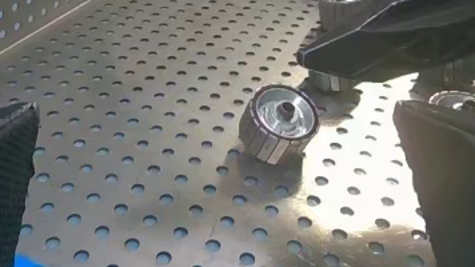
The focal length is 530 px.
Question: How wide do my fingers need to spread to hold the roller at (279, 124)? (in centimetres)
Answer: 3.4 cm

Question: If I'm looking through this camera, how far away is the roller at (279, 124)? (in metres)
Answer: 0.255 m

